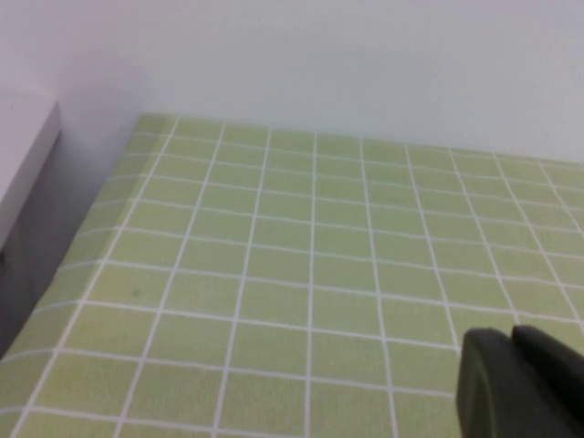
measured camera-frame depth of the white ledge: 0.443 metres
